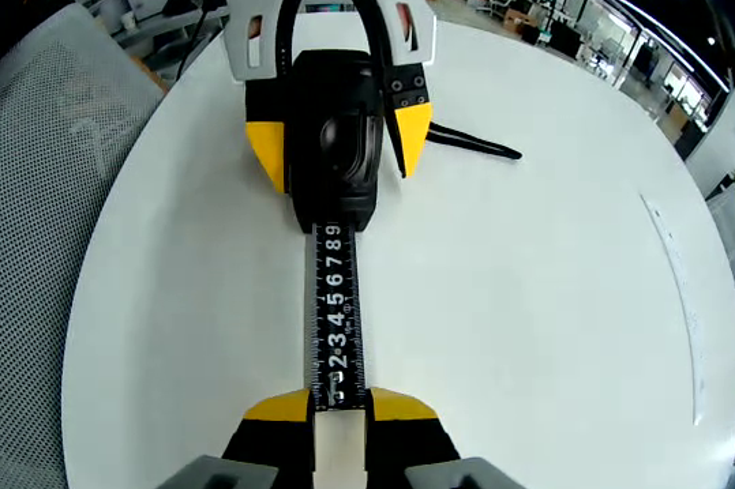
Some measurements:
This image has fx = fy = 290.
- What width must the gripper clear to close on the black tape measure at (336,335)? Report lengths in cm.
- 2.2 cm
- Checking: how far is the black tape measure at (336,335) from my camera right now? Report lengths in cm.
- 12.8 cm
